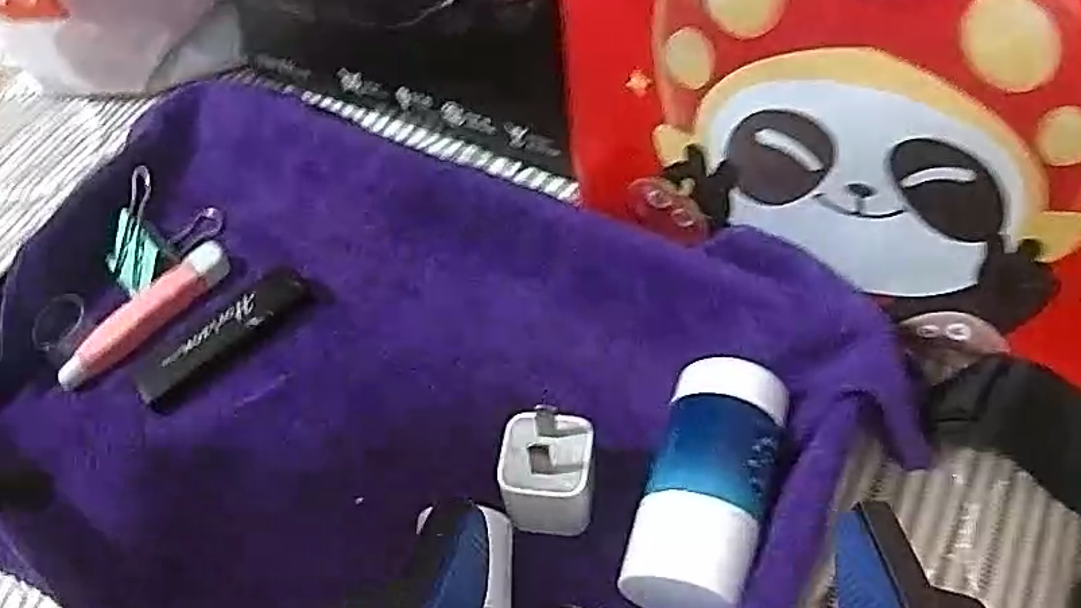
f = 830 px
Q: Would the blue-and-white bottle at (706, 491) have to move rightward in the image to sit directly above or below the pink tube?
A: no
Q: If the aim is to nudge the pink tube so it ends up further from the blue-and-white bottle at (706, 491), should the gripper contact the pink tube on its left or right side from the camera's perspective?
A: right
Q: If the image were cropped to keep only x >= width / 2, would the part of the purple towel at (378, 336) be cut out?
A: yes
